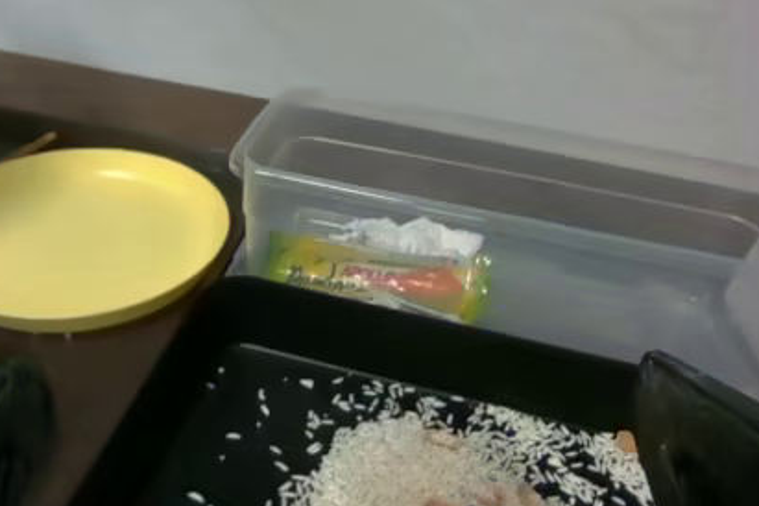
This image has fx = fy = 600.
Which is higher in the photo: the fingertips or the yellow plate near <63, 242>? the yellow plate near <63, 242>
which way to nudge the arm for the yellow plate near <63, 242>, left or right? left
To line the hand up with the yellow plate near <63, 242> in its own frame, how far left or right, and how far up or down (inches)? 6.6 inches left, 4.6 inches down
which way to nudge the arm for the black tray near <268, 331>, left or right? left
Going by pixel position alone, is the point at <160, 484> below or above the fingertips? below
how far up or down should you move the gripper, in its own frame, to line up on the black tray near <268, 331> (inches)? 5.2 inches down
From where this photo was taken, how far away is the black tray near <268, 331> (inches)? 12.7 inches
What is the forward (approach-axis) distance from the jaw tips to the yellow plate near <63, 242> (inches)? 10.3 inches
